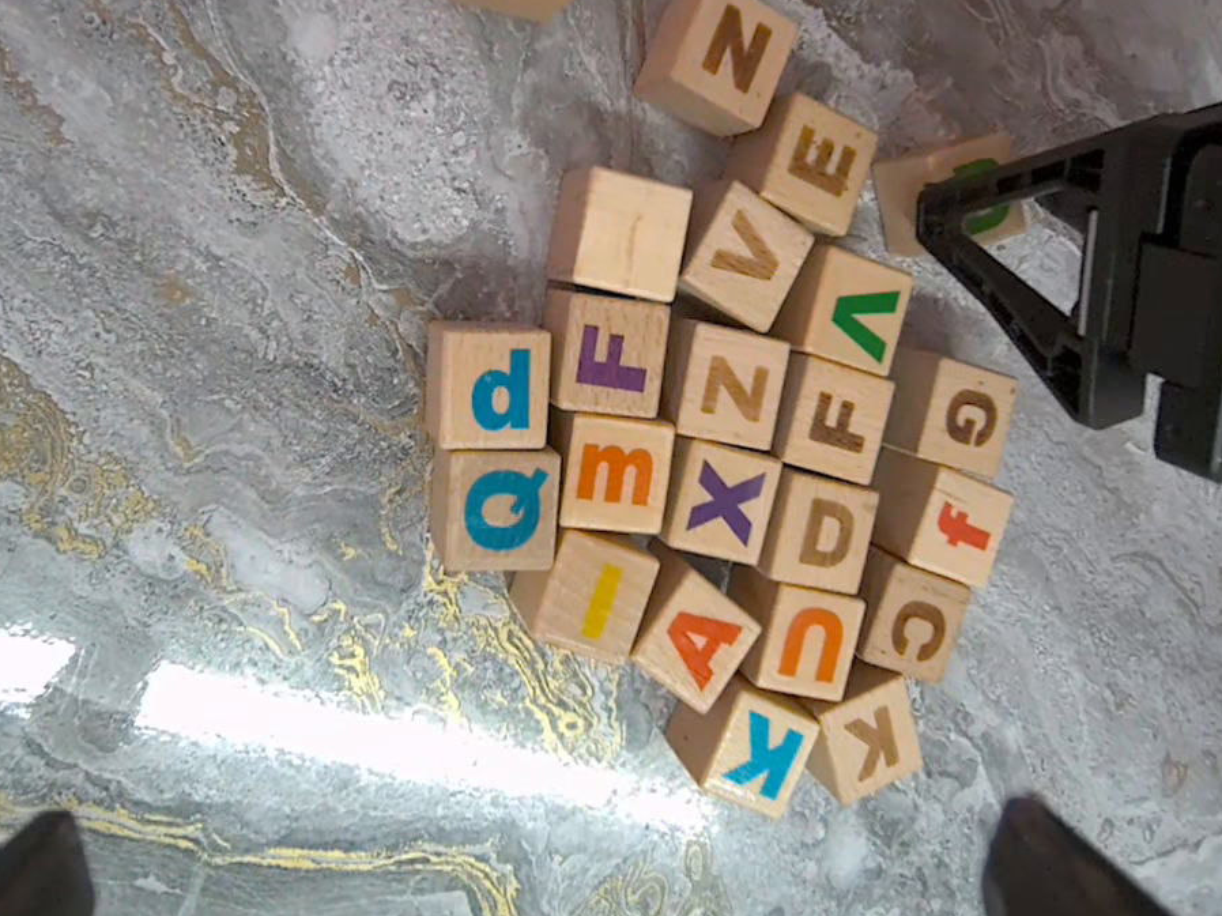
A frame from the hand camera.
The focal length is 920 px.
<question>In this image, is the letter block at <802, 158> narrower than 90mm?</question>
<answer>Yes.</answer>
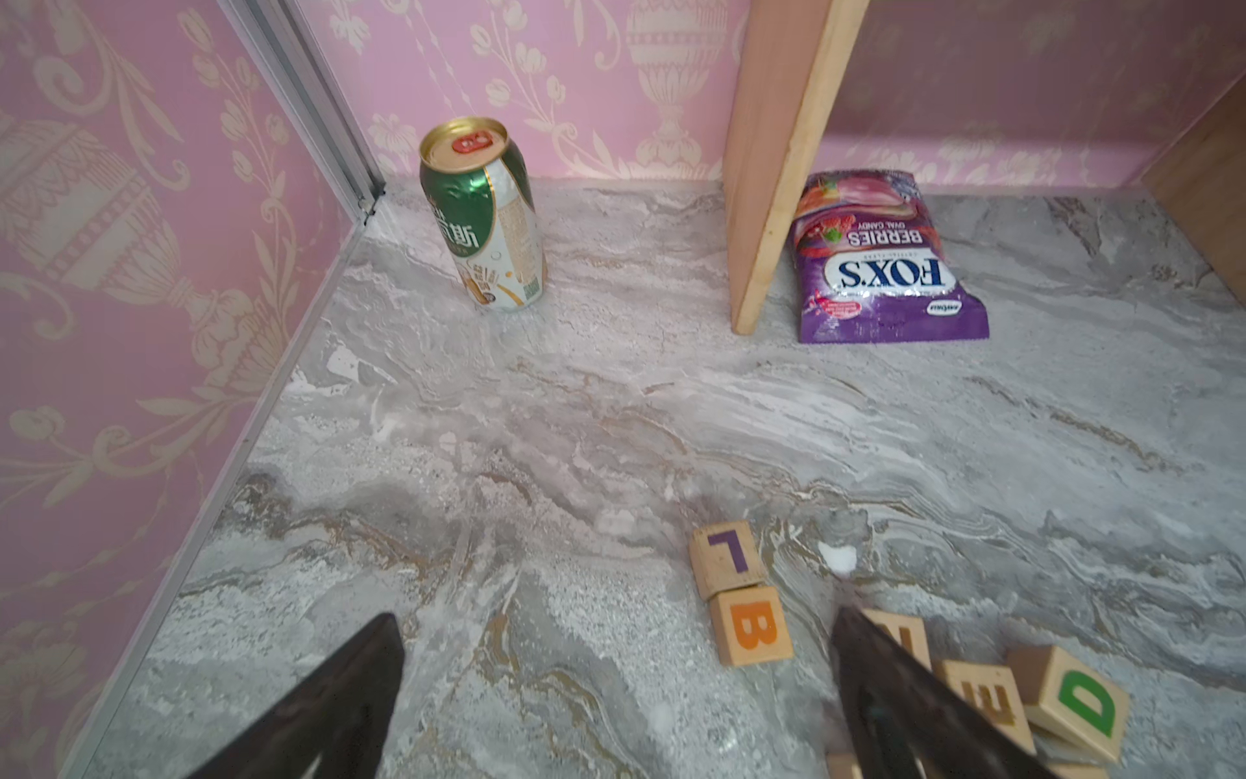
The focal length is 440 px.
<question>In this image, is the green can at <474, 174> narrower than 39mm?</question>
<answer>No.</answer>
